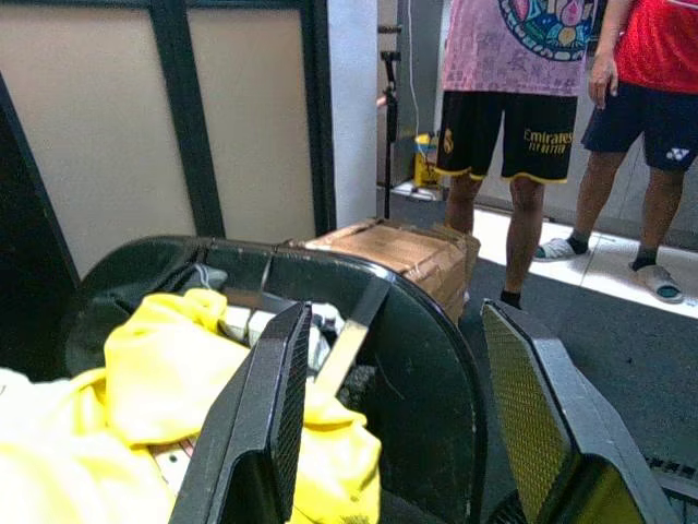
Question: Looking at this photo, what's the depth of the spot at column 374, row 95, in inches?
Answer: 44.3 inches

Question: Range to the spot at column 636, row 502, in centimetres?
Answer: 6.2 centimetres

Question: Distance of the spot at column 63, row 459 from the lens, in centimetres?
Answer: 19.1 centimetres

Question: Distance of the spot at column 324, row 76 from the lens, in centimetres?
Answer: 98.3 centimetres

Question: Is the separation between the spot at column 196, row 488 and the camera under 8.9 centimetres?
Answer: yes

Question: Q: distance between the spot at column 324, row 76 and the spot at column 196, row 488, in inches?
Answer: 40.0 inches

